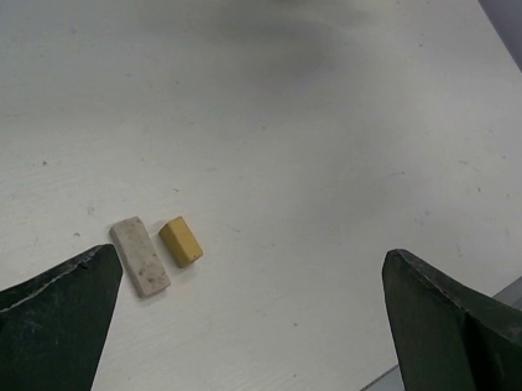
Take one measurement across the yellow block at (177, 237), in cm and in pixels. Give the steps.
Actual size ≈ 3.3 cm
Edge pixels: (168, 221), (192, 262)
Size in the image = √((192 - 168)² + (262 - 221)²) = 48 px
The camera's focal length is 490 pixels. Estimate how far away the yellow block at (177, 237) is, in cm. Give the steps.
Depth = focal length × actual size / size in the image = 490 × 3.3 / 48 = 33.7 cm
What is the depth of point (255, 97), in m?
0.444
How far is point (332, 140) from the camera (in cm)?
47.1
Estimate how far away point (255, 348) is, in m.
0.357
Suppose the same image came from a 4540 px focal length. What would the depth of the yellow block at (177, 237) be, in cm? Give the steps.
Depth = focal length × actual size / size in the image = 4540 × 3.3 / 48 = 312.1 cm
